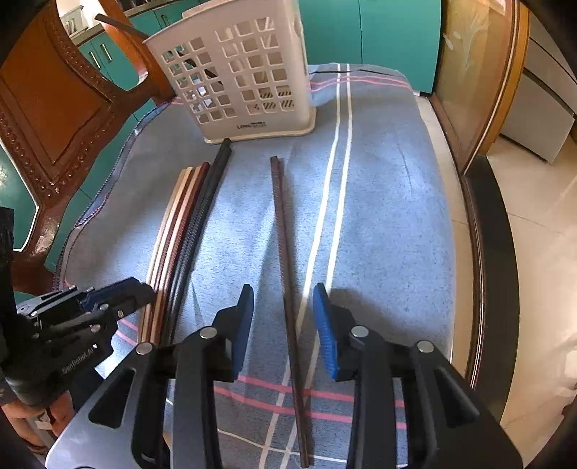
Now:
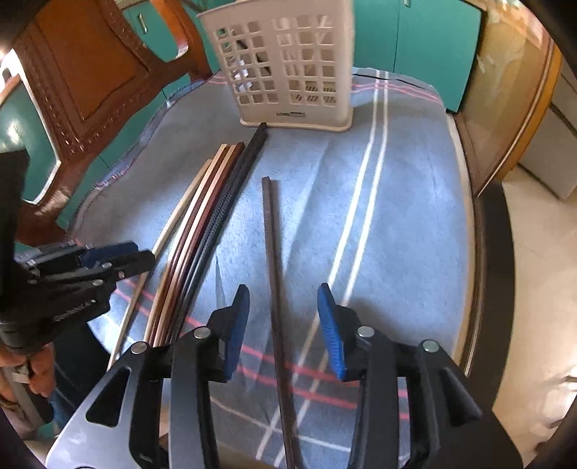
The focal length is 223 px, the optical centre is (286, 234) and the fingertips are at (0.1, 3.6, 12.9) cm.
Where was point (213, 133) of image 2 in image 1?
[179, 157]
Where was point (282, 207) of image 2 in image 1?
[250, 224]
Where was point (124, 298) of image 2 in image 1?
[124, 339]
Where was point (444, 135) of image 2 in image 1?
[415, 120]
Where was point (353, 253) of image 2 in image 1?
[326, 263]
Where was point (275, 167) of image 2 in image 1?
[241, 182]
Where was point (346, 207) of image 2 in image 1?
[314, 215]
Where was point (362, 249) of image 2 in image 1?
[334, 258]
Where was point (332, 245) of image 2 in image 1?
[302, 258]
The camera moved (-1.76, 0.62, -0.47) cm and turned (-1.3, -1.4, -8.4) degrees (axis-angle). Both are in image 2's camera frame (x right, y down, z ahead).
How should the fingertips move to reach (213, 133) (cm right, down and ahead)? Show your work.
In image 1: (179, 157)
Lens distortion: too large to triangulate
Depth by eye ~ 22.6 cm
Right of the camera ~ -8.3 cm
Down from the camera ~ -11.6 cm
Offset = (right, down, depth) - fingertips = (-8.3, -11.6, 22.6) - (0.1, 3.6, 12.9) = (-8.4, -15.2, 9.7) cm
Between the fingers? no
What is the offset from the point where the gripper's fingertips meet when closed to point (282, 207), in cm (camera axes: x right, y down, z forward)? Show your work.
In image 1: (250, 224)
Lens distortion: small
With the camera's turn undone = (250, 224) rotated by (1.3, 1.4, 8.4) degrees = (258, 214)
Disparity in x = 258 - 282 = -24 px
Pixels from centre = 258 - 286 = -28 px
Depth = (focal length * move right - pixels from centre * move ahead) / disparity = (223 * (-1.76) - (-28) * (-0.47)) / (-24) = (-392.48 - 13.16) / (-24) = -405.64 / (-24) = 16.9 cm
Right of the camera = (x - centre x) * depth / focal length = (282 - 286) * 16.9 / 223 = -0.3 cm
Down from the camera = (y - centre y) * depth / focal length = (207 - 234) * 16.9 / 223 = -2.0 cm
Offset = (right, down, depth) - fingertips = (-0.3, -2.0, 16.9) - (0.1, 3.6, 12.9) = (-0.4, -5.6, 4.0) cm
Between the fingers? no
